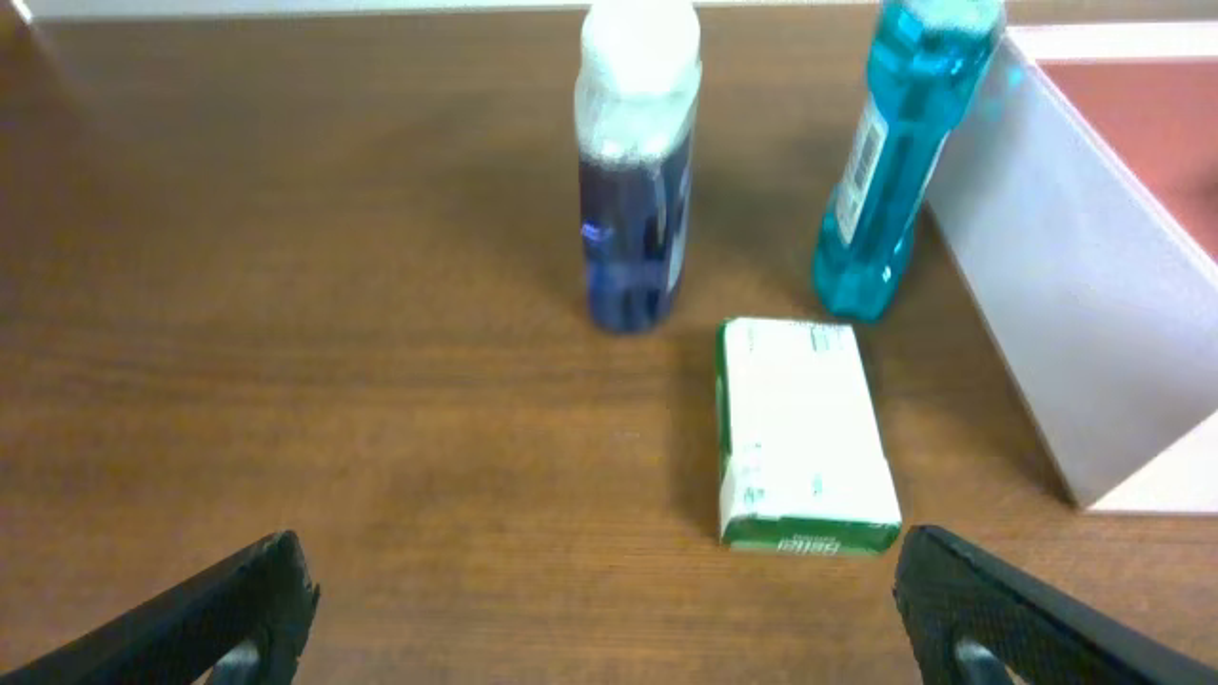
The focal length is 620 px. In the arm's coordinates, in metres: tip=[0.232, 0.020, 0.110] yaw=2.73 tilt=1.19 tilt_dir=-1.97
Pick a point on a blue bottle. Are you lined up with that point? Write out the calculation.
Blue bottle: at (937, 35)
Spot straight below the gripper: below the image
Gap right in the image ≈ 0.108 m
Gap up in the image ≈ 0.172 m
Image right, in the arm's axes = (cos(yaw), sin(yaw)) = (cos(2.73), sin(2.73)) = (-0.916, 0.400)
Image up, in the arm's axes = (-sin(yaw), cos(yaw)) = (-0.400, -0.916)
Move = gap right × image right + gap up × image up = 0.108 × (-0.916, 0.400) + 0.172 × (-0.400, -0.916) = (-0.168, -0.114) m
New position = tip + move = (0.232, 0.020) + (-0.168, -0.114) = (0.064, -0.094) m
Distance to move = √((-0.168)² + (-0.114)²) = 0.203 m
Lined up (within 0.02 m)? 0.203 ≥ 0.02, so no
